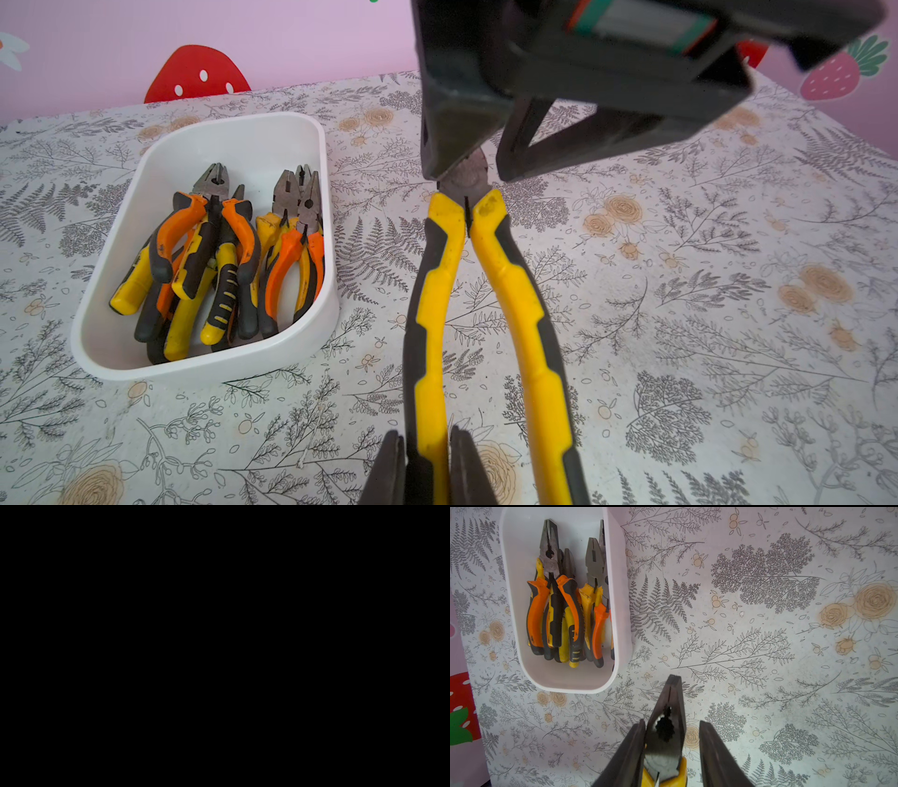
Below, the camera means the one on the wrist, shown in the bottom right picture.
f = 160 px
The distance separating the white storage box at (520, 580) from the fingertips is 285 mm.
